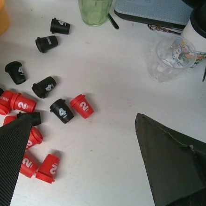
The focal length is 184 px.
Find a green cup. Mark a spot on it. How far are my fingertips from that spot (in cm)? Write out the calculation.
Where the fingertips would meet: at (76, 120), depth ~ 14.9 cm
Green cup: at (95, 3), depth ~ 37.0 cm
Forward = object depth - fingertip depth = 37.0 - 14.9 = 22.1 cm
Right of the fingertips ~ 3.1 cm
Down from the fingertips ~ -20.8 cm
Straight-line distance = sqrt(forward**2 + right**2 + down**2) = sqrt(22.1**2 + 3.1**2 + (-20.8)**2) = 30.5 cm
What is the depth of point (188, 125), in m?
0.359
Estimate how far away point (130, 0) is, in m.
0.412
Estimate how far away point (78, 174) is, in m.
0.330
